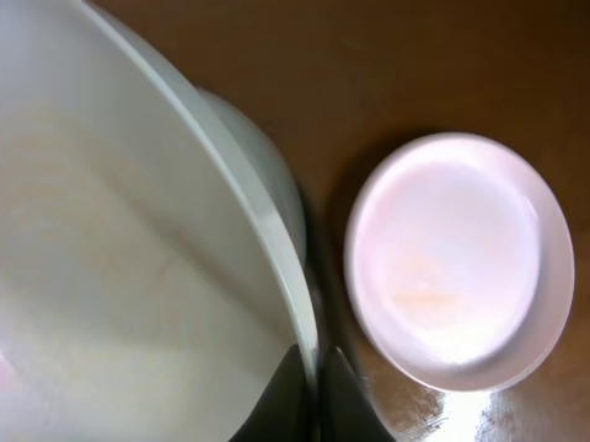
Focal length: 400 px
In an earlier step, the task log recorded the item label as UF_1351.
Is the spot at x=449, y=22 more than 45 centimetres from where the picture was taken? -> Nope.
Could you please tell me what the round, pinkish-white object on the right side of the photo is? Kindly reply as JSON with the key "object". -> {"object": "bowl"}
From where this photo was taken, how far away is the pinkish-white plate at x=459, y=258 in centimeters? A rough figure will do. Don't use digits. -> Thirty centimetres.
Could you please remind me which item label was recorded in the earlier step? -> UF_1351
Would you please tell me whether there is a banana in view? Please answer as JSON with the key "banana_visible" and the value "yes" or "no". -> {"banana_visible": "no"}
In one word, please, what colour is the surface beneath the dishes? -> Brown
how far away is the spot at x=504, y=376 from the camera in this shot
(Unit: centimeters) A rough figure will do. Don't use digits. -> Twenty-eight centimetres.
